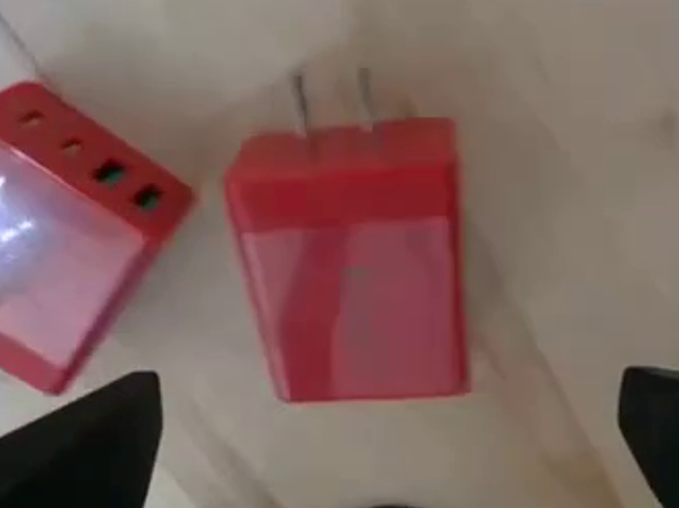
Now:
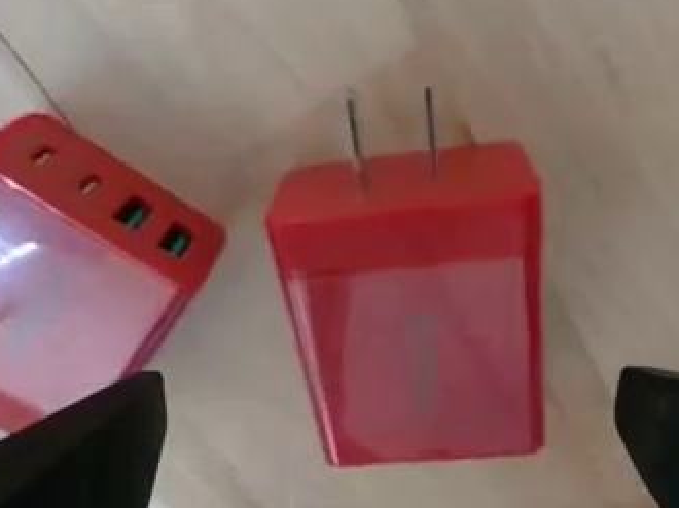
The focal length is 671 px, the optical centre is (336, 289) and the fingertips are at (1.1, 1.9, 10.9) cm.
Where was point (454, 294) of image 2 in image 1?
[388, 250]
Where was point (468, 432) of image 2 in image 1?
[400, 375]
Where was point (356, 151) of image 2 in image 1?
[305, 121]
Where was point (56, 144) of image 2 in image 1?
[44, 110]
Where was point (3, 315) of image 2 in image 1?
out of view
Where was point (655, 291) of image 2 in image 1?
[575, 254]
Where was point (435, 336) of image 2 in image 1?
[370, 287]
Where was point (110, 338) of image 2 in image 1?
[89, 283]
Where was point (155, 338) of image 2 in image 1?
[130, 283]
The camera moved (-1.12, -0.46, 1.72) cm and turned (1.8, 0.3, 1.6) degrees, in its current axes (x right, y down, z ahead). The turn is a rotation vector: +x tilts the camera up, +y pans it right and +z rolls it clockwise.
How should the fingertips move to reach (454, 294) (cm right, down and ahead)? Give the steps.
Same point in image 1: (388, 250)
Lens distortion: small
Without the rotation = (388, 250) rotated by (-1.8, -0.3, -1.6) degrees = (384, 270)
Parallax in x = 384 - 454 = -70 px
Pixels from centre = 384 - 336 = 48 px
Depth = (focal length * move right - pixels from centre * move ahead) / parallax = (671 * (-1.12) - 48 * 1.72) / (-70) = (-751.52 - 82.56) / (-70) = -834.08 / (-70) = 11.9 cm
Right of the camera = (x - centre x) * depth / focal length = (454 - 336) * 11.9 / 671 = 2.1 cm
Down from the camera = (y - centre y) * depth / focal length = (294 - 289) * 11.9 / 671 = 0.1 cm
Offset = (right, down, depth) - fingertips = (2.1, 0.1, 11.9) - (1.1, 1.9, 10.9) = (1.0, -1.8, 1.0) cm
Between the fingers? no
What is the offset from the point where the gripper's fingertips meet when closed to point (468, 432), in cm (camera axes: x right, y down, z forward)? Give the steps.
Same point in image 1: (400, 375)
Lens distortion: small
Without the rotation = (400, 375) rotated by (-1.8, -0.3, -1.6) degrees = (399, 395)
Parallax in x = 399 - 468 = -69 px
Pixels from centre = 399 - 336 = 63 px
Depth = (focal length * move right - pixels from centre * move ahead) / parallax = (671 * (-1.12) - 63 * 1.72) / (-69) = (-751.52 - 108.36) / (-69) = -859.88 / (-69) = 12.5 cm
Right of the camera = (x - centre x) * depth / focal length = (468 - 336) * 12.5 / 671 = 2.5 cm
Down from the camera = (y - centre y) * depth / focal length = (432 - 289) * 12.5 / 671 = 2.7 cm
Offset = (right, down, depth) - fingertips = (2.5, 2.7, 12.5) - (1.1, 1.9, 10.9) = (1.4, 0.8, 1.6) cm
Between the fingers? maybe
